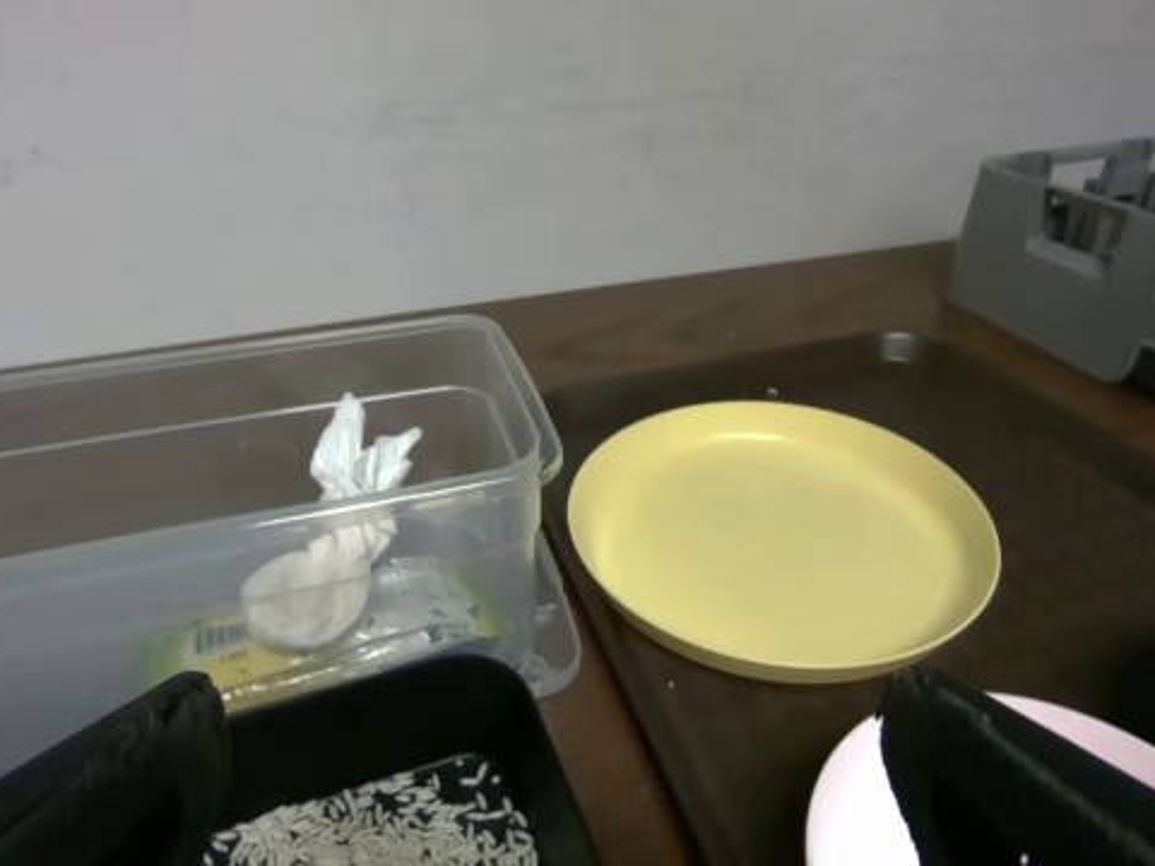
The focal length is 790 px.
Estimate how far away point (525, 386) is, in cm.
28.6
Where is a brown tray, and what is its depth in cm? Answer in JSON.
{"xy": [1117, 537], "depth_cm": 35.5}
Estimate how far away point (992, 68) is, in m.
0.625
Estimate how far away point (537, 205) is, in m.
0.585
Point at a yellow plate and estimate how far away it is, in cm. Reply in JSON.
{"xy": [788, 542], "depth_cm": 35.8}
